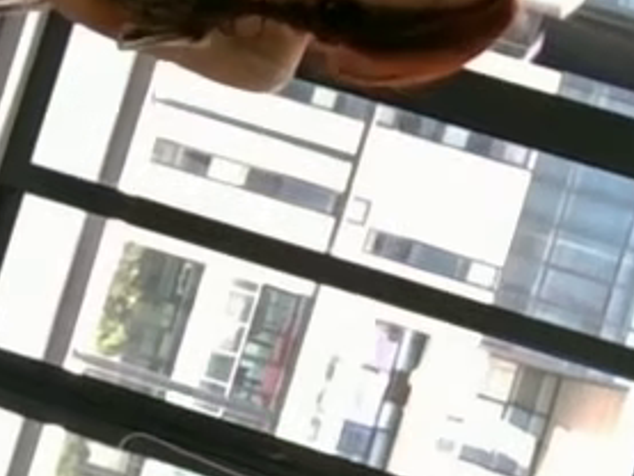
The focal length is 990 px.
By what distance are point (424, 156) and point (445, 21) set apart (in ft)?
6.363

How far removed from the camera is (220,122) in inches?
122.14

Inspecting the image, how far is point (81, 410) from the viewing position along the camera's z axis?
2.895 meters

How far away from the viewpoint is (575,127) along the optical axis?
3.068 metres

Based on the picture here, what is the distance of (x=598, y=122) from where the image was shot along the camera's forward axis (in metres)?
3.067

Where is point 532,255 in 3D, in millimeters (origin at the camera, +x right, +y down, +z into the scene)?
(637, 56, 3020)

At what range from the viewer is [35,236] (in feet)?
9.945

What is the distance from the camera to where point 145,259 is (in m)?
3.036

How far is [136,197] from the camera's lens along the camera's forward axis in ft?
10.024

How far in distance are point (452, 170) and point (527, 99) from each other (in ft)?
1.027

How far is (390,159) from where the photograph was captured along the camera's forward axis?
3077 millimetres

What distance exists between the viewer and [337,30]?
1.170 metres

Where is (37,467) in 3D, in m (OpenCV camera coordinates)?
(-0.861, 0.706, 2.932)

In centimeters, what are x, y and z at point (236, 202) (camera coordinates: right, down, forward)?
(-25.5, -10.6, 306.4)

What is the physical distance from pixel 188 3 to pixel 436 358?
195.2 cm
